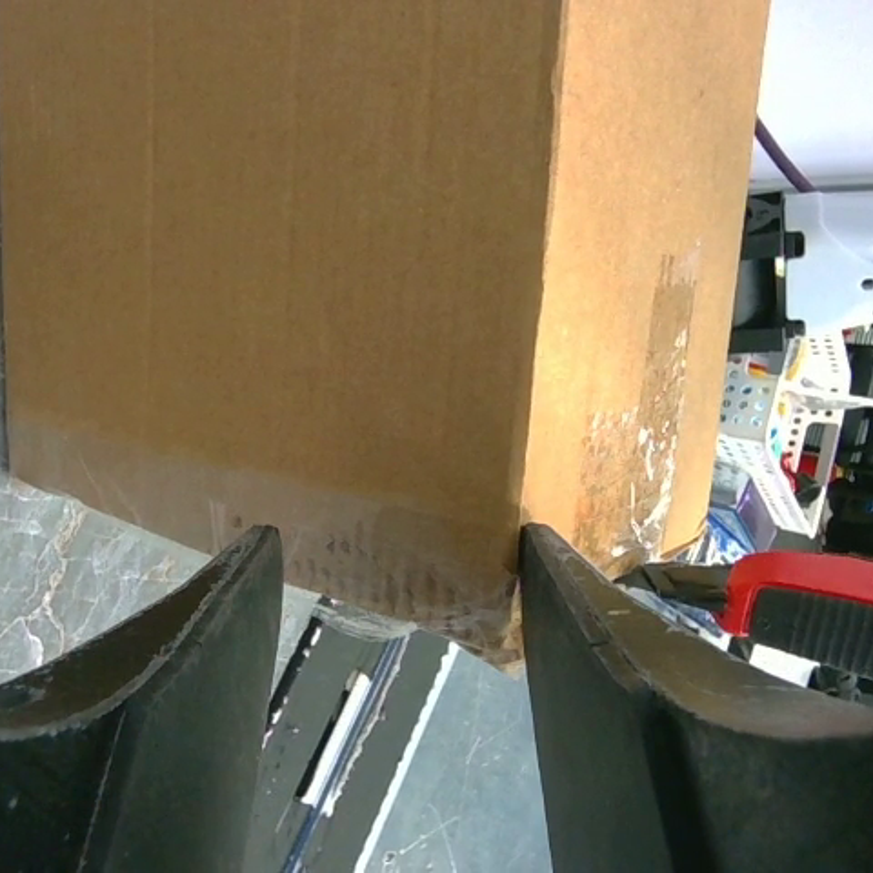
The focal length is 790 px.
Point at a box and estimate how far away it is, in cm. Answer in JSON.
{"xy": [373, 208], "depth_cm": 15.1}
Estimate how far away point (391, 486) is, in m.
0.16
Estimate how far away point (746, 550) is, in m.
0.83
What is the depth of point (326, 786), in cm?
40.7
